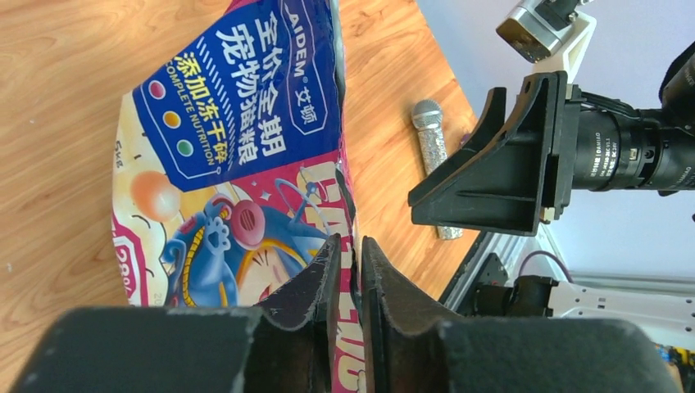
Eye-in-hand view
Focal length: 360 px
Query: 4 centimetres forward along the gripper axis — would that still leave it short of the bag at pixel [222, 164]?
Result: yep
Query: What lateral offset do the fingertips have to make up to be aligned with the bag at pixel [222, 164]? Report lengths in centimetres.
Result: left: 8.9
